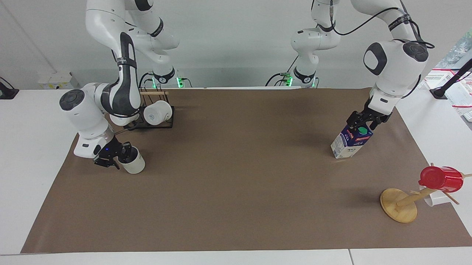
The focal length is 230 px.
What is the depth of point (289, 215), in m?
0.857
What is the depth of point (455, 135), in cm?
110.4
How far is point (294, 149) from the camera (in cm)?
102.7
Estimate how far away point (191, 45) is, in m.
1.701
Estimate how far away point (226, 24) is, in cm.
159.1
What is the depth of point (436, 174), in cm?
64.7
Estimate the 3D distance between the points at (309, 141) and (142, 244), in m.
0.797
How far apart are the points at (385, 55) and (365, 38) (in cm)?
128.8
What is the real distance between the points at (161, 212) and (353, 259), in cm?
70.1
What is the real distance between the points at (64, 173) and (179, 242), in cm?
56.7
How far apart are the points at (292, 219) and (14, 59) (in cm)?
226.5
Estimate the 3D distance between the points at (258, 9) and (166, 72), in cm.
77.0
